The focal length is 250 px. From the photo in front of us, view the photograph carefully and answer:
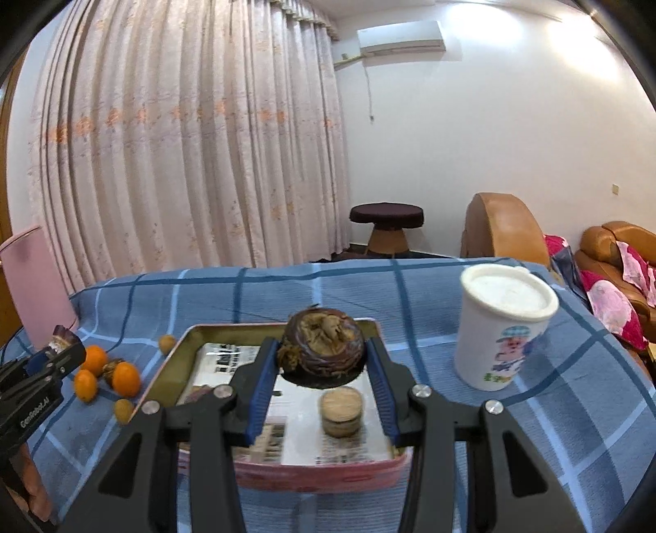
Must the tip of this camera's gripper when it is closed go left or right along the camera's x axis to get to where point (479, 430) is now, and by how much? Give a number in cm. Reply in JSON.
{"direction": "right", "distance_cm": 5.0}

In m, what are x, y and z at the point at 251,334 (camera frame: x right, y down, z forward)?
(-0.073, 0.057, 0.256)

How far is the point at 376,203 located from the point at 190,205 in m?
1.60

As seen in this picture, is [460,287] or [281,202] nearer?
[460,287]

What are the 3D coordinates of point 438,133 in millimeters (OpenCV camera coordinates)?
(1069, -1331, 1796)

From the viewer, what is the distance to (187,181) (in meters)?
1.10

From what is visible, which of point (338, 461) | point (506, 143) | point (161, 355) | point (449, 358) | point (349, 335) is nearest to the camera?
point (349, 335)

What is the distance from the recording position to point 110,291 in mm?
342

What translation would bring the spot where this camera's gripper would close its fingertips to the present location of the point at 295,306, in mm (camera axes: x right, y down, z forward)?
(-31, -5, 174)

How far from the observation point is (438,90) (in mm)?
1583

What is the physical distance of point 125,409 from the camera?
0.16 m

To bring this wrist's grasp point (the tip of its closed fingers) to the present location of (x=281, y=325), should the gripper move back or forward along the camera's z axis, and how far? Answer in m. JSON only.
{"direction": "forward", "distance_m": 0.116}

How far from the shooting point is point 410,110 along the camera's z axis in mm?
1818

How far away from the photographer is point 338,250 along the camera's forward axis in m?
2.49

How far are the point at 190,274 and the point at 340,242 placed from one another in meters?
2.21

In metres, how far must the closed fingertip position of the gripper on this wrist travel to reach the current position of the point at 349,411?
0.07

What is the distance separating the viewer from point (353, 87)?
1937mm

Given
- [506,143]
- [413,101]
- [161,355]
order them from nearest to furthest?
[161,355] → [506,143] → [413,101]

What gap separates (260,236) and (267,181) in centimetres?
37.8

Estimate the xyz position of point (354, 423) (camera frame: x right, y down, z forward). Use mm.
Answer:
(24, 102, 158)

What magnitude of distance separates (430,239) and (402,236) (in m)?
0.49

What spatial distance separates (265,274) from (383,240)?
1778mm

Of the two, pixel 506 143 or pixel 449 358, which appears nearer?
pixel 449 358

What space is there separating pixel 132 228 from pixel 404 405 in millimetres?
1205

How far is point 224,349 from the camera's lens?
261 mm

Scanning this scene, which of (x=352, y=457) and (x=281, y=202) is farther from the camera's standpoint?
(x=281, y=202)

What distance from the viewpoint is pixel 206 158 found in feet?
3.78
